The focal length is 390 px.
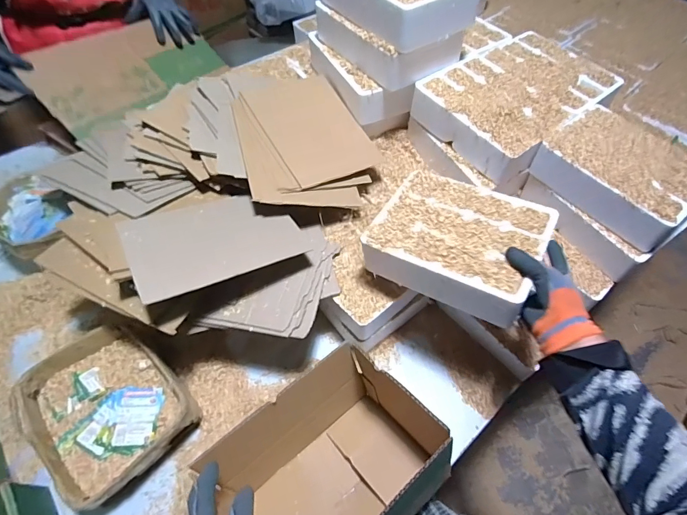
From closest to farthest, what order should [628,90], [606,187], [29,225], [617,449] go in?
[617,449], [606,187], [29,225], [628,90]

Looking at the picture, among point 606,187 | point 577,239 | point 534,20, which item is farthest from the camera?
point 534,20

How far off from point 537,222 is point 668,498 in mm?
342

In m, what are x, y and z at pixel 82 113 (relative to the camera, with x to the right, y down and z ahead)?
(-0.569, -0.318, 0.922)

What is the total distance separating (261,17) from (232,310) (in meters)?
1.846

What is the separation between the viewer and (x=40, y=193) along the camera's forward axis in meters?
0.808

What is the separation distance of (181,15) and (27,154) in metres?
0.509

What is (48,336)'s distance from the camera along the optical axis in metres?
0.773

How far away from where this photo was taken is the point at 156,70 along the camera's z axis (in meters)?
1.058

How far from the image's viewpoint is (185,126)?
0.705 m

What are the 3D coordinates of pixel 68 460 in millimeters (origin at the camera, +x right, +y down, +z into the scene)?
(-393, 295, 608)

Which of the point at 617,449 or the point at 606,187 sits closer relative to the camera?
the point at 617,449

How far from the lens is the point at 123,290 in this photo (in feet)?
1.979

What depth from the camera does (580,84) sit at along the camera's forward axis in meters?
0.718

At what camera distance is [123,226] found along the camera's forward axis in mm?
610

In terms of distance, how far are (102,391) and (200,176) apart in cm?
37.2

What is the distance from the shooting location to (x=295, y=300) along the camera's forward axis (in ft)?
2.031

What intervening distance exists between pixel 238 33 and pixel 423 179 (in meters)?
2.075

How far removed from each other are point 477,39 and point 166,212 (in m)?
0.701

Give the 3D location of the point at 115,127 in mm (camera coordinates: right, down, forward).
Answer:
(-397, -229, 734)

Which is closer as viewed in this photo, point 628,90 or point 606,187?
point 606,187

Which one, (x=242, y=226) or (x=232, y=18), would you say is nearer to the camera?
(x=242, y=226)

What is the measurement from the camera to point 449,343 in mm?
743
